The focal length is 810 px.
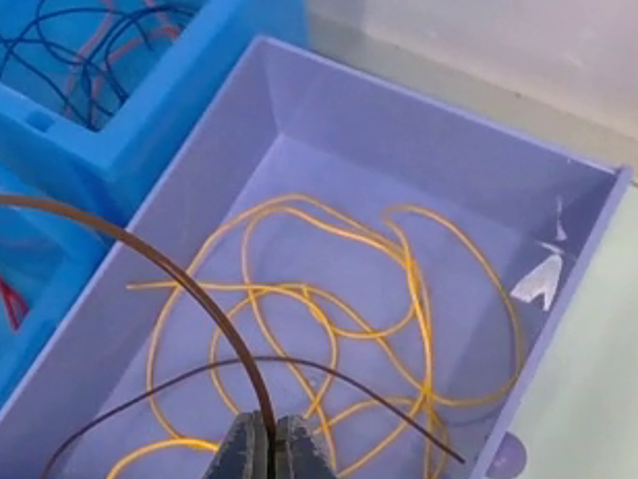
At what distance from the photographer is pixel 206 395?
36.0 centimetres

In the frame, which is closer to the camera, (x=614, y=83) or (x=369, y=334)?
(x=369, y=334)

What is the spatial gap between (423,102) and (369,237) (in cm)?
7.5

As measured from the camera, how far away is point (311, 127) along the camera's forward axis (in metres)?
0.40

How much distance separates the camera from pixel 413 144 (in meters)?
0.37

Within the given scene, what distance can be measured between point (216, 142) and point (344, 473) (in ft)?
0.51

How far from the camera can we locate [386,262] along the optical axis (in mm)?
384

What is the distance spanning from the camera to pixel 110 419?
1.174 ft

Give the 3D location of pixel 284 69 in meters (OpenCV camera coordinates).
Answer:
(-0.016, -0.074, 0.372)

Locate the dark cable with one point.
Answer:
(50, 210)

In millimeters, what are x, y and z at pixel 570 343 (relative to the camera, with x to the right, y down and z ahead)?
(111, 47, 362)

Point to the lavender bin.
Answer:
(578, 233)

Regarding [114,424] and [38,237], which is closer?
[38,237]

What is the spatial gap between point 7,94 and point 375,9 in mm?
212

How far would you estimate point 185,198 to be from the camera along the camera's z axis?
35.5 cm

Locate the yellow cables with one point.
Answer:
[320,285]

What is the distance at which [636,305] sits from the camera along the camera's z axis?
0.37m

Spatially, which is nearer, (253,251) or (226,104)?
(226,104)

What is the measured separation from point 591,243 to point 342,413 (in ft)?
0.41

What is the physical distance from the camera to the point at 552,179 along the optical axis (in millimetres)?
340
